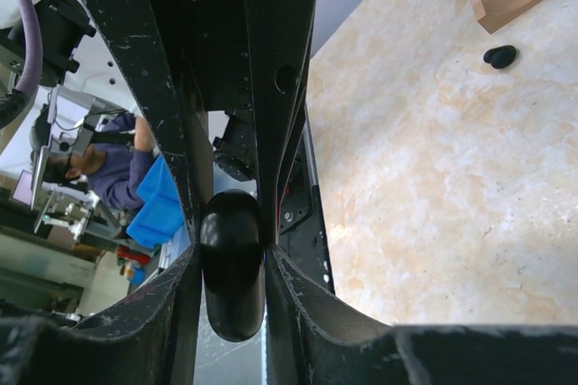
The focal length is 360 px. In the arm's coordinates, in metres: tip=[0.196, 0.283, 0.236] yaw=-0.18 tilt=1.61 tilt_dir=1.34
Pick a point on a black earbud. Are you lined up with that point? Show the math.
Black earbud: pixel (498, 56)
Spot straight below the gripper: (234, 250)
Error right in the image ≈ 0.121 m
Error up in the image ≈ 0.234 m
Image right, in the arm's axes = (cos(yaw), sin(yaw)) = (cos(-0.18), sin(-0.18)) = (0.984, -0.179)
Image up, in the arm's axes = (-sin(yaw), cos(yaw)) = (0.179, 0.984)
Move = error right × image right + error up × image up = 0.121 × (0.984, -0.179) + 0.234 × (0.179, 0.984) = (0.161, 0.209) m
Target = tip + move = (0.196, 0.283) + (0.161, 0.209) = (0.357, 0.492) m
Distance to move = √(0.161² + 0.209²) = 0.264 m
Lined up (within 0.02 m)? 0.264 ≥ 0.02, so no
